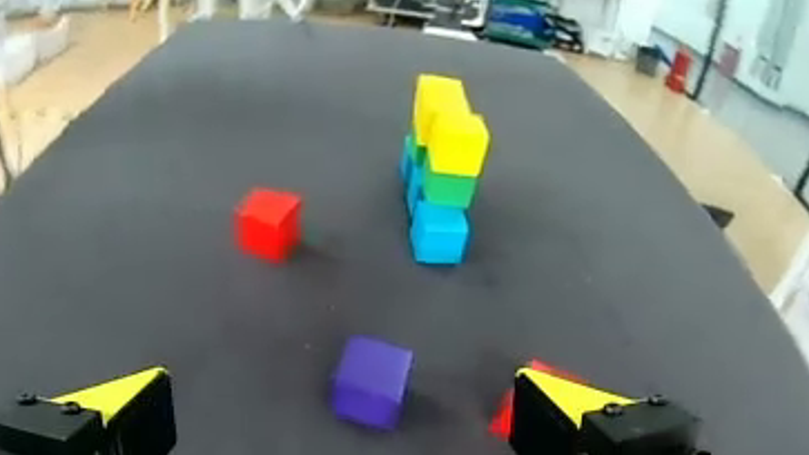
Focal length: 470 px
gripper aperture needed for the red cube seen at (x=268, y=215)? Answer: Around 1.5in across.
Check whether the width of the yellow cube seen at (x=462, y=132) is under 0.6in. Answer yes or no. Answer: no
If I'm looking through this camera, how far away is the red cube seen at (x=268, y=215)? Answer: Somewhere near 11.0in.
Give me the depth of the yellow cube seen at (x=462, y=132). Answer: Approximately 10.8in.
